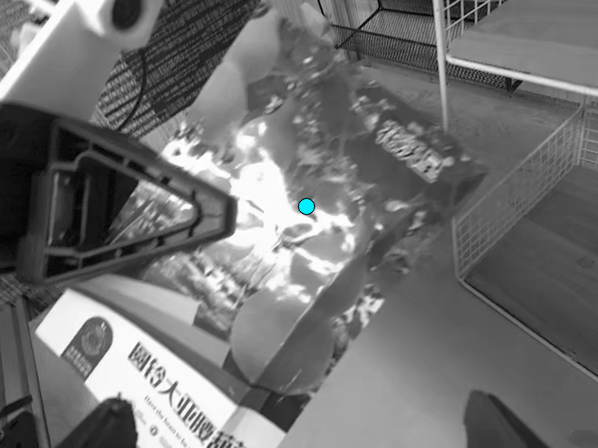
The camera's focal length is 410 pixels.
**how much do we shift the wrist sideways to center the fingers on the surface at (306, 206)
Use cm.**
right 0.3

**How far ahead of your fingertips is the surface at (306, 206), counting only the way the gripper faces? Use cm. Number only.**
7.9

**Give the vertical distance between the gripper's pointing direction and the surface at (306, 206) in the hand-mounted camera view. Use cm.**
up 1.0

